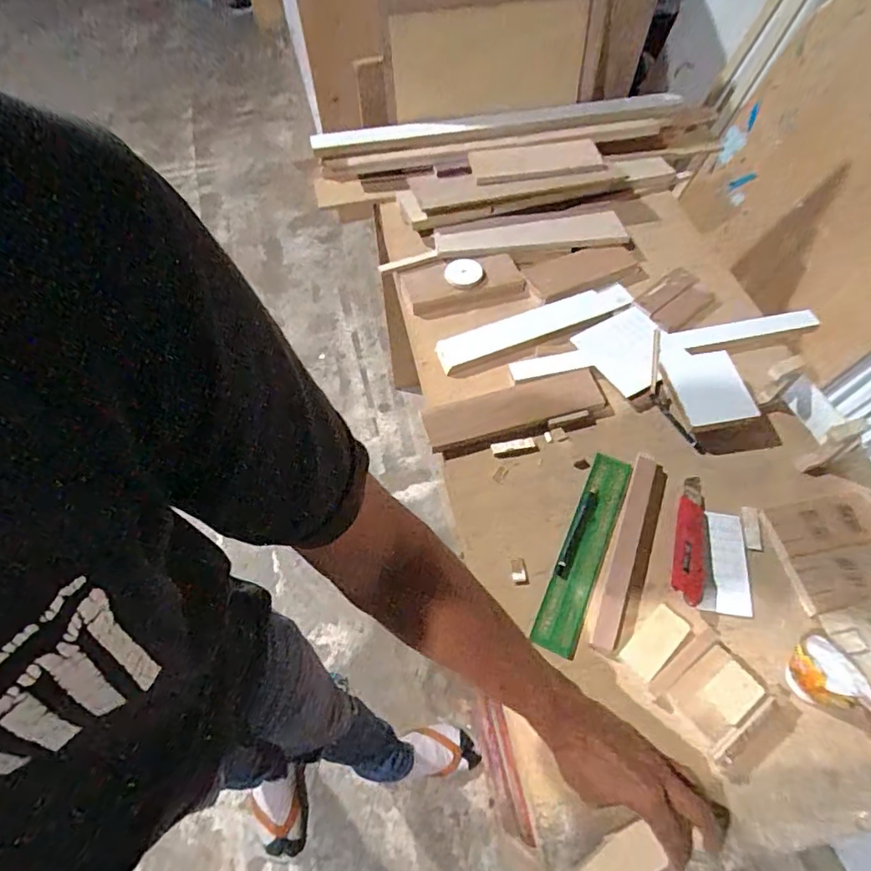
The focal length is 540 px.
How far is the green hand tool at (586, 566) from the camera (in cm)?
63.5
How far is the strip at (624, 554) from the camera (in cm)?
63.4
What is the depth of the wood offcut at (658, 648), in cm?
56.8
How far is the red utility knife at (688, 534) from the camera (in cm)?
62.3
